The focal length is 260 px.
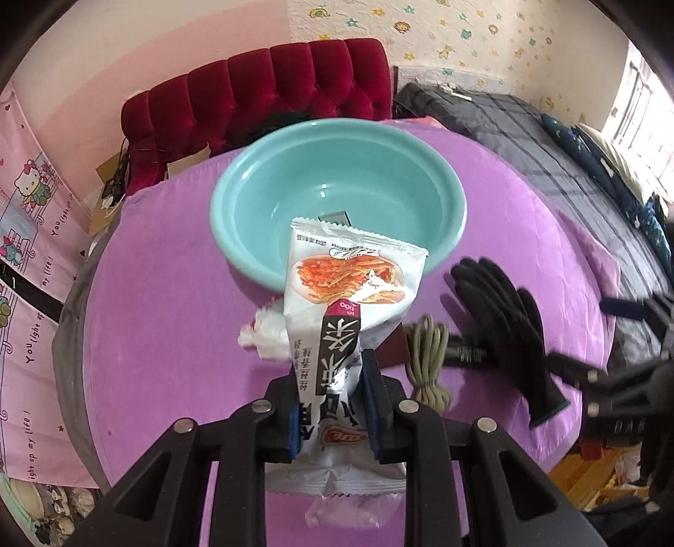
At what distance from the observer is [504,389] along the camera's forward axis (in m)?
0.229

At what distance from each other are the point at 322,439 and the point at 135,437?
29.5 centimetres

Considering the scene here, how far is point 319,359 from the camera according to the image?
9.3 centimetres

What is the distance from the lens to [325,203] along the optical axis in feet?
1.145

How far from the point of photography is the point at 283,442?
0.067 meters

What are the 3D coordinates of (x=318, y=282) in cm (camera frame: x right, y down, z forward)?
(-0.6, -0.4, 11.2)

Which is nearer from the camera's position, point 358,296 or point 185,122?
point 358,296

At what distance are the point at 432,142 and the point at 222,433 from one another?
0.539 m

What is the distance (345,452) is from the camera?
0.286ft

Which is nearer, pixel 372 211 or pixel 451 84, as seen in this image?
pixel 372 211

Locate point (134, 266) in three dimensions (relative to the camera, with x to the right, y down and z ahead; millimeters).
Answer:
(-308, -38, 315)

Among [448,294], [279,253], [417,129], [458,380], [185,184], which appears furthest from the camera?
[417,129]

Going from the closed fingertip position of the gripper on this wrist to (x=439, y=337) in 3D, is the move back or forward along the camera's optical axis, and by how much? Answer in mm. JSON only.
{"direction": "forward", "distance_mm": 97}

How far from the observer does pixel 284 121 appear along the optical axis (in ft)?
2.756

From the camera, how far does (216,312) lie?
285 mm

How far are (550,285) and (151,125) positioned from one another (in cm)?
136.3

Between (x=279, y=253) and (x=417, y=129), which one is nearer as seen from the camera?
(x=279, y=253)

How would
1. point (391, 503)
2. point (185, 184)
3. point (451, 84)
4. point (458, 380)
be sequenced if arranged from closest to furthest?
point (391, 503)
point (458, 380)
point (185, 184)
point (451, 84)

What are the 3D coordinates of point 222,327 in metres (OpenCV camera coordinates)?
(-0.126, 0.042, 0.277)

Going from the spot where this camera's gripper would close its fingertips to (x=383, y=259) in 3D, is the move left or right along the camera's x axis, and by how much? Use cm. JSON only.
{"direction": "right", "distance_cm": 2.4}

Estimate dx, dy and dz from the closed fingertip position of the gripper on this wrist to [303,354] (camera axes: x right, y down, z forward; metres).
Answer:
(-0.011, -0.011, -0.036)

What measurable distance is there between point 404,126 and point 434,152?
26.4 centimetres

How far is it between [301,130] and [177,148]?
0.911 metres

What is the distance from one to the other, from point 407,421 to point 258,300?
248 mm

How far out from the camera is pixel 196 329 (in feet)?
0.904

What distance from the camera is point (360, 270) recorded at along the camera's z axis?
0.115 m

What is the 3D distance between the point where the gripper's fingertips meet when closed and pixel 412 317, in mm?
171
